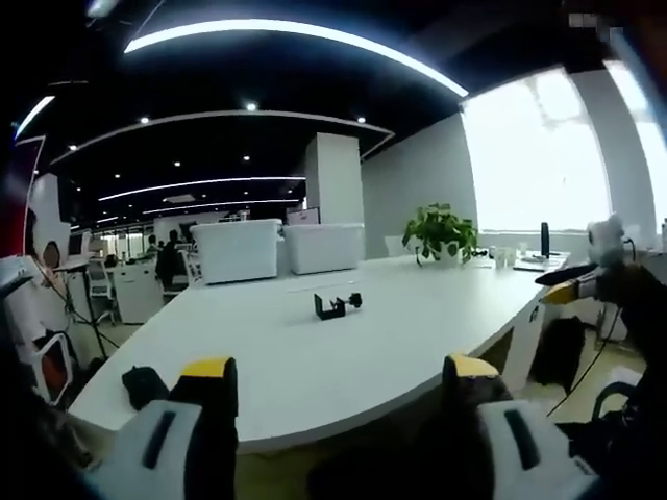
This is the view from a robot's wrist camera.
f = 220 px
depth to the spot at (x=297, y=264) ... 105.5 centimeters.
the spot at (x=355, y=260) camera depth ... 117.8 centimeters.
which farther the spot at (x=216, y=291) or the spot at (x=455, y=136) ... The spot at (x=455, y=136).
